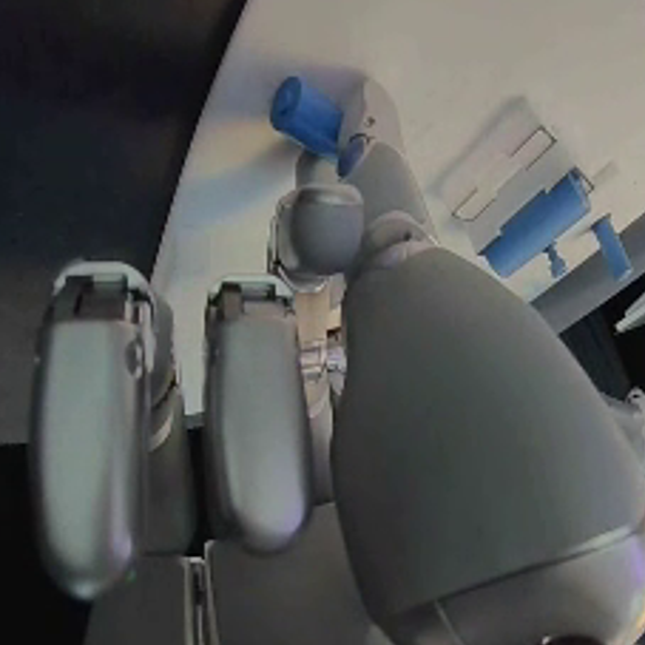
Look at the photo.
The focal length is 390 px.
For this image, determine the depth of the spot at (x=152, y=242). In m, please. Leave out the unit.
0.154
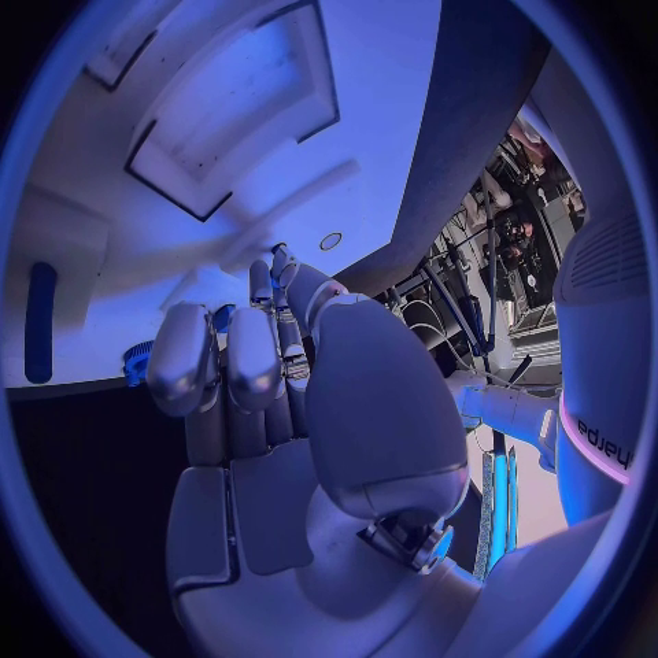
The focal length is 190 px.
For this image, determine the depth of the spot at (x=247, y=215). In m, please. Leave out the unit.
0.101
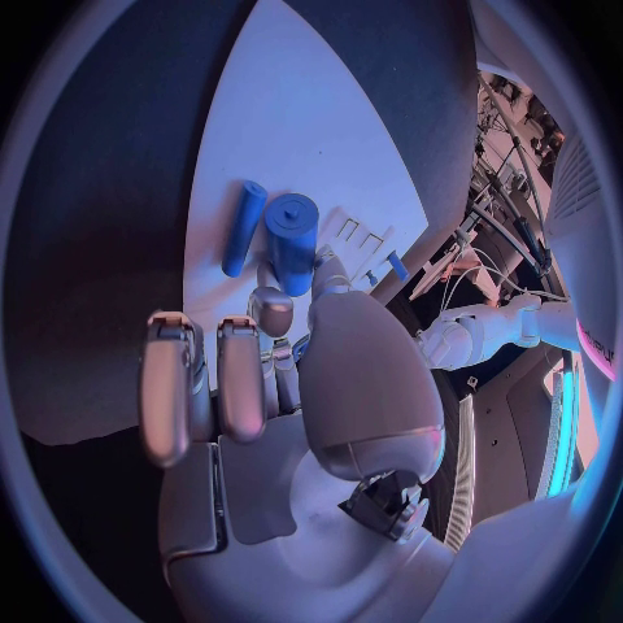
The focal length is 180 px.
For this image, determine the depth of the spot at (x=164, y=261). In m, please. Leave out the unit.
0.088
